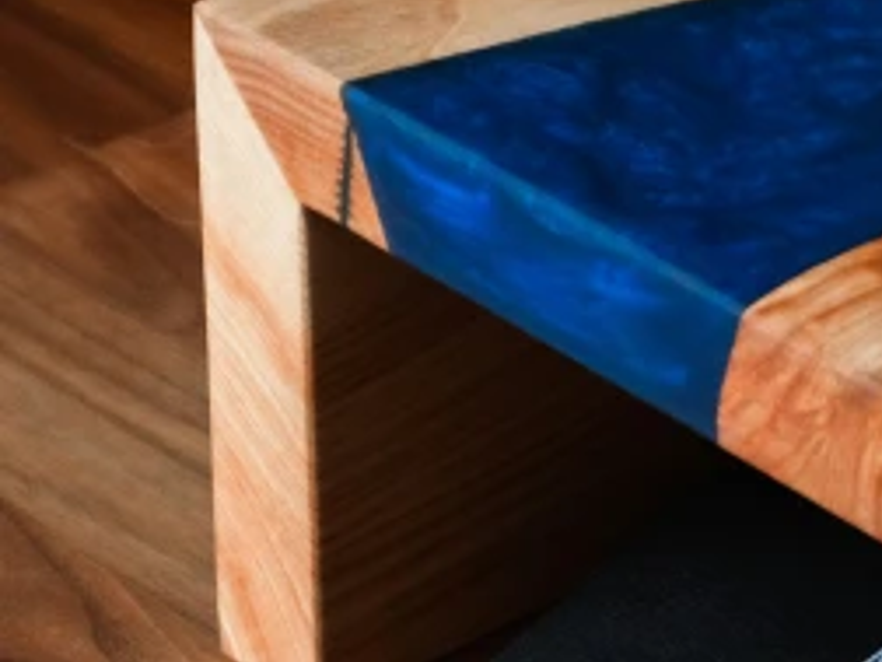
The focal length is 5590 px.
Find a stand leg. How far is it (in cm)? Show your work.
Location: (383, 439)
Edge pixels: (201, 33), (502, 621)
Size in the image = sqrt((502 - 201)^2 + (621 - 33)^2) = 661 px
Actual size: about 12.3 cm
Depth = focal length * actual size / size in the image = 5590 * 12.3 / 661 = 104.0 cm
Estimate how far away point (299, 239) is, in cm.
100.2
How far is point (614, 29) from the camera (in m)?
1.005
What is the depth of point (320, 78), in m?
0.982
